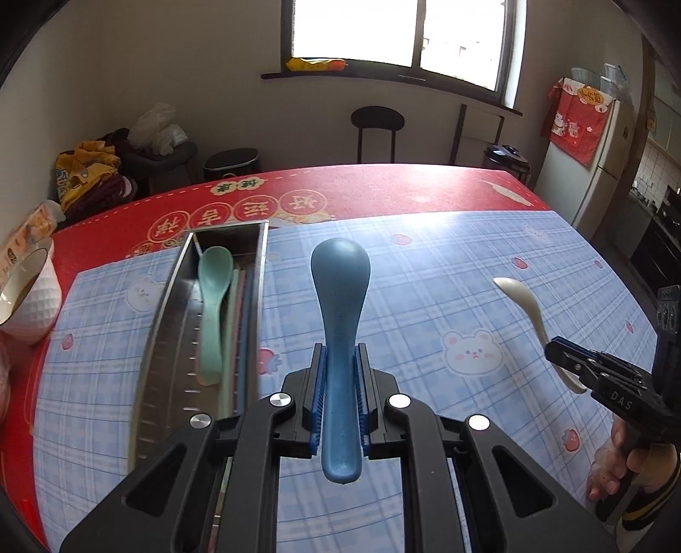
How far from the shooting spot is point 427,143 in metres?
1.223

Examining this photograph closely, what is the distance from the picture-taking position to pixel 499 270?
0.298m

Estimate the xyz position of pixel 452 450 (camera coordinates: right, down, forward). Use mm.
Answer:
(33, 49, 60)

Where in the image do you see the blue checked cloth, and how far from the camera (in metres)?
(426, 298), 0.260 metres

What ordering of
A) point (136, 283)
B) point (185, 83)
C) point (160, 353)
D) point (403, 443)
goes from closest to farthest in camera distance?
point (403, 443) → point (160, 353) → point (136, 283) → point (185, 83)

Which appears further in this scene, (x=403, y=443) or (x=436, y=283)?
(x=436, y=283)

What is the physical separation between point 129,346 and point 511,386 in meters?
0.370

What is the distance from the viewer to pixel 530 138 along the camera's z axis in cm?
127.6

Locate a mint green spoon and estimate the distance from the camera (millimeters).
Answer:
(213,306), 209 millimeters

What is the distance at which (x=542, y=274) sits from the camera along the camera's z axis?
11.75 inches

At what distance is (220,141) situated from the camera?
0.948 meters

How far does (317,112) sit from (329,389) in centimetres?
119.6

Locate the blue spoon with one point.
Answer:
[339,323]

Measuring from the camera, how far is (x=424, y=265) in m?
0.296

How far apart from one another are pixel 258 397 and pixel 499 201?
53.9cm

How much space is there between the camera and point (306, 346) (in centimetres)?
21.7

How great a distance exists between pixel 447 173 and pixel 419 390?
0.496 meters

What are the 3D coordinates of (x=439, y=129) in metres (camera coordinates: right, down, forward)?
(0.552, -0.837, 1.175)

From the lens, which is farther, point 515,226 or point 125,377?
point 515,226

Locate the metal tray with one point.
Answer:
[170, 323]

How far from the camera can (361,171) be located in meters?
0.482
